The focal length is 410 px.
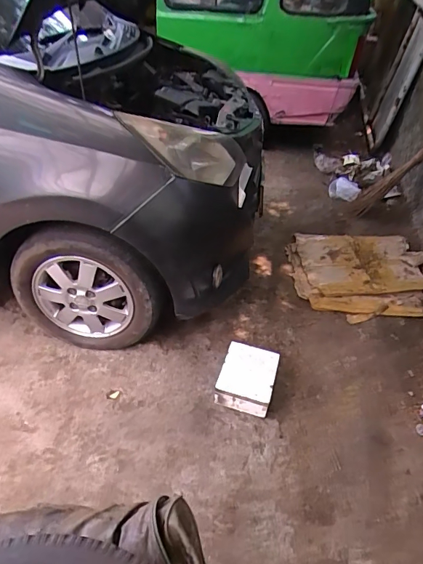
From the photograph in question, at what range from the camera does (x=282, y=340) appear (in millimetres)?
1717

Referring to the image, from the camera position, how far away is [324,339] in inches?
69.36

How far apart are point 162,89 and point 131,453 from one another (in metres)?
1.389

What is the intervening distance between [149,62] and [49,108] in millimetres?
944

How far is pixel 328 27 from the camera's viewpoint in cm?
243.0

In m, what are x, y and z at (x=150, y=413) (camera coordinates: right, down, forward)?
(-0.211, 0.459, 1.438)

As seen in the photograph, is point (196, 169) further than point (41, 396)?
No

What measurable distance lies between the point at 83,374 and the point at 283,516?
84.7cm

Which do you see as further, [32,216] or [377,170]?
[377,170]

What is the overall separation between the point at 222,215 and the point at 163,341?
0.652 meters

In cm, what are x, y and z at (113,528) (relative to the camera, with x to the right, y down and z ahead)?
(-15.8, 39.9, 67.0)

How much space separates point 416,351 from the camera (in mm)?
1724

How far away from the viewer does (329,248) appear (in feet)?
7.169

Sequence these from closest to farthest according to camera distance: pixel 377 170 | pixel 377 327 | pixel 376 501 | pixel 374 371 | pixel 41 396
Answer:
pixel 376 501 < pixel 41 396 < pixel 374 371 < pixel 377 327 < pixel 377 170

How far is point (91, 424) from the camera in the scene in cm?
139.5

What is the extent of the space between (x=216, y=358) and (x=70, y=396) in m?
0.563

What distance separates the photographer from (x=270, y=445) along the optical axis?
137.1 centimetres

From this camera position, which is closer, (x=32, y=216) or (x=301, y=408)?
(x=301, y=408)

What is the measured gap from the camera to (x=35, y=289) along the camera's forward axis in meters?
1.559

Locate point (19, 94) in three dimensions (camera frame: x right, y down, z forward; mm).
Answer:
(-593, -579, 1279)

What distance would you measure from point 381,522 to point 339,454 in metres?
0.220

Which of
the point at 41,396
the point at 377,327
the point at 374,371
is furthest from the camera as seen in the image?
the point at 377,327

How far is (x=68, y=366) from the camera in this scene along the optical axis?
157.7 cm
